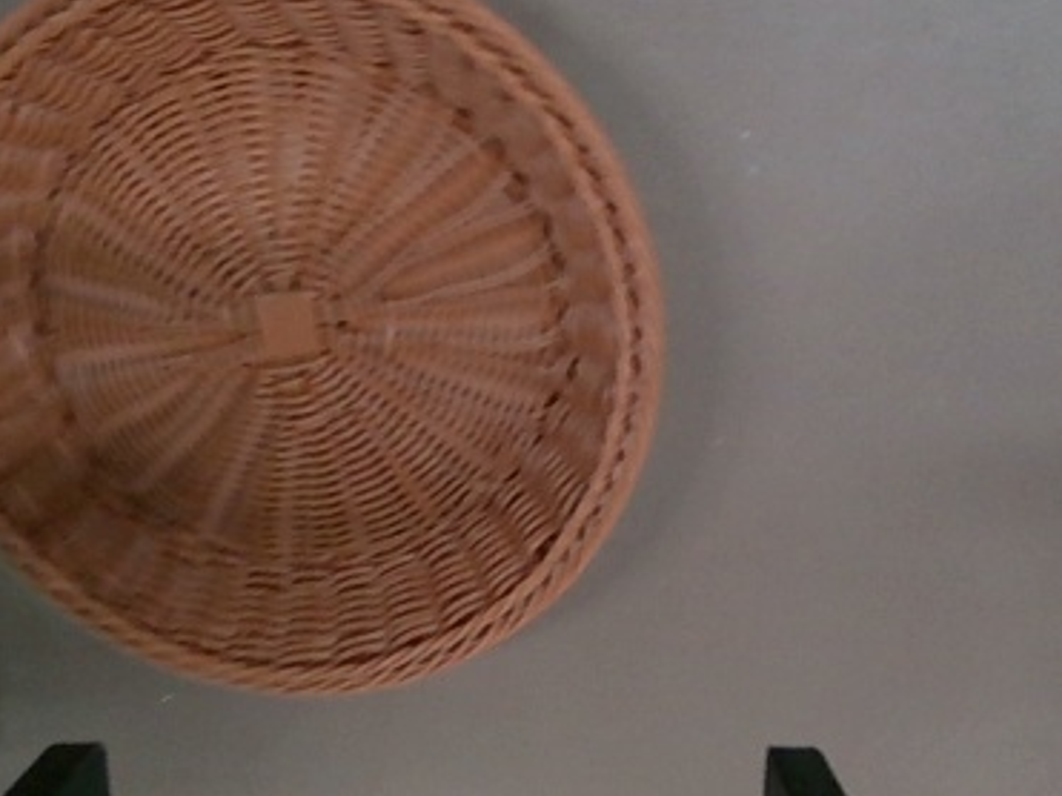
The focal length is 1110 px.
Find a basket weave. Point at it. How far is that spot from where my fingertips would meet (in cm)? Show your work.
Where the fingertips would meet: at (446, 760), depth ≈ 16.3 cm
Basket weave: at (276, 287), depth ≈ 45.0 cm
Forward = object depth - fingertip depth = 45.0 - 16.3 = 28.7 cm
Right of the fingertips ≈ -9.0 cm
Down from the fingertips ≈ -10.0 cm
Total distance = √(forward² + right² + down²) = √(28.7² + (-9.0)² + (-10.0)²) = 31.7 cm
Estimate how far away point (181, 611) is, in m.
0.469
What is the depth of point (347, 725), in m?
0.526
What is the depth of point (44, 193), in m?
0.443
